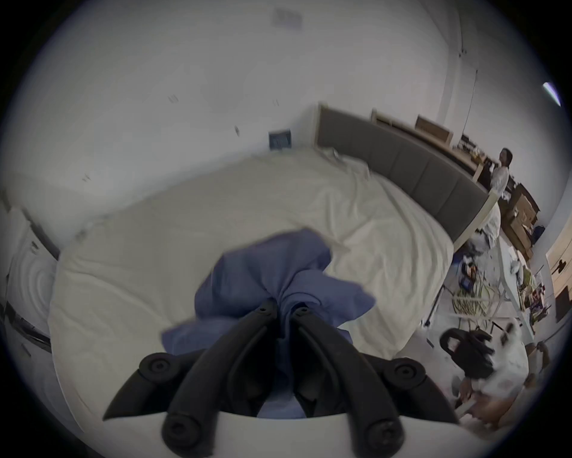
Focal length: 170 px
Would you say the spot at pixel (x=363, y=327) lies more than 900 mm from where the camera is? no
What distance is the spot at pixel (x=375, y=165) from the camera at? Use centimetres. 81.3 cm
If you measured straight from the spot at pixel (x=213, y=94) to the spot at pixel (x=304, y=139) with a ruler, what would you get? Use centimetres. 75.8 cm
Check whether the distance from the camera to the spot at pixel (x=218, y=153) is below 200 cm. yes
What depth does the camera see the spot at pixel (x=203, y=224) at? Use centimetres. 59.1 cm
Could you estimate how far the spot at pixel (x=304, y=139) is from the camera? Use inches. 47.8 in
